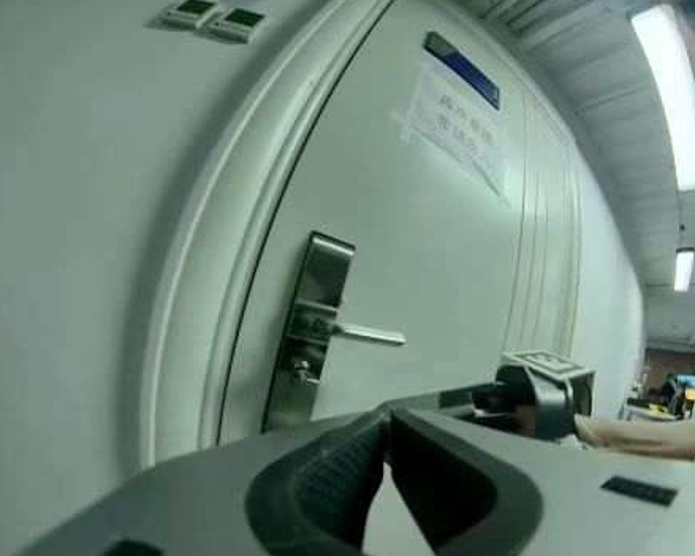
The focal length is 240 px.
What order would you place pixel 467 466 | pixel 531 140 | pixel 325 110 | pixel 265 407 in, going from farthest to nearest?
pixel 531 140 > pixel 325 110 > pixel 265 407 > pixel 467 466

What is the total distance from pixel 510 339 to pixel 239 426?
1.964 ft

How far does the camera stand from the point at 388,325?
1.246 ft

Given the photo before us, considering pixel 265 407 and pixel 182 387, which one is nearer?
pixel 182 387

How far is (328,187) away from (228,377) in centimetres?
30.4

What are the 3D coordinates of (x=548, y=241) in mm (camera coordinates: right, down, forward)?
(620, -127, 589)

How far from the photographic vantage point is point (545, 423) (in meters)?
0.099

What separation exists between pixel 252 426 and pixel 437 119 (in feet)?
2.148

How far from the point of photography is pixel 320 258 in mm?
338

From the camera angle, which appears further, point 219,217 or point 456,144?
point 456,144

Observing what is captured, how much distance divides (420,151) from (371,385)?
437mm

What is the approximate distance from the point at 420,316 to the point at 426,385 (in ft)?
0.448

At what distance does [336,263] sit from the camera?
346 millimetres

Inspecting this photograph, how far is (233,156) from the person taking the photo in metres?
0.294

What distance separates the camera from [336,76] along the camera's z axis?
0.368 m

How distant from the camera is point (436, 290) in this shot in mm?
417

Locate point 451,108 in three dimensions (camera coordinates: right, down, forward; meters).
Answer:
(0.226, -0.399, 0.460)

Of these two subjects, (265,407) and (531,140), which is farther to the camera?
(531,140)

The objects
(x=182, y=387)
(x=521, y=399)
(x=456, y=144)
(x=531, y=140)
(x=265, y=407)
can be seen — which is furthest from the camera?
(x=531, y=140)

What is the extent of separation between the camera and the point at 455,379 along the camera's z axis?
0.428m

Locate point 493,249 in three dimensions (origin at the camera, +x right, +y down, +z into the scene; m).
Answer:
(0.329, -0.070, 0.481)

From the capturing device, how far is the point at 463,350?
1.434 ft

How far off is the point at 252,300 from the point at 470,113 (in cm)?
63.3
